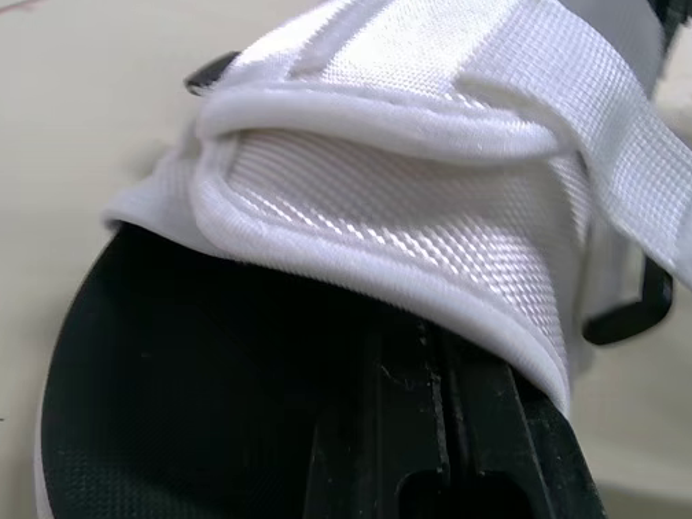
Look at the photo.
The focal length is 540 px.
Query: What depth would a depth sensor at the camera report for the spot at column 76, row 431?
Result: The depth is 3.5 in.
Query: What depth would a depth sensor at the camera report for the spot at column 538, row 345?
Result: The depth is 2.6 in.
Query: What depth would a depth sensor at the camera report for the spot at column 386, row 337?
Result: The depth is 2.6 in.
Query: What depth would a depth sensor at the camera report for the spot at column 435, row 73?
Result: The depth is 2.9 in.
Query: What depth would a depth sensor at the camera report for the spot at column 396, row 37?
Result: The depth is 3.2 in.
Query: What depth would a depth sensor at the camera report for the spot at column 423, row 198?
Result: The depth is 2.7 in.
